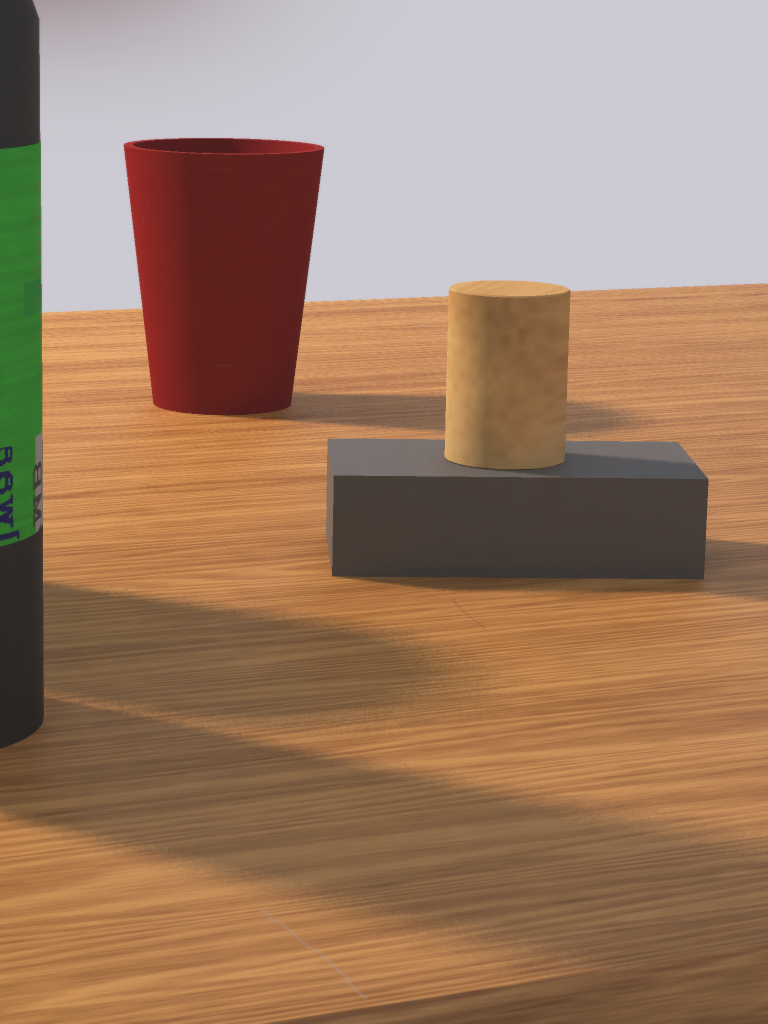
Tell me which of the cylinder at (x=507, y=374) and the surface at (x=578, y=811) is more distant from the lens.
The cylinder at (x=507, y=374).
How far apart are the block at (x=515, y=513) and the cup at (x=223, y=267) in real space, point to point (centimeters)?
Around 23.1 centimeters.
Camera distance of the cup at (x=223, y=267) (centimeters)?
Around 86.9 centimeters.
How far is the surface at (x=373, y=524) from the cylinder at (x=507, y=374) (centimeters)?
Around 4.9 centimeters.
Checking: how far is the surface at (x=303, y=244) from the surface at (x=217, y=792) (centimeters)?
Around 40.6 centimeters.
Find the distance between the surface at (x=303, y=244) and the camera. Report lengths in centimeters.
Around 88.4 centimeters.
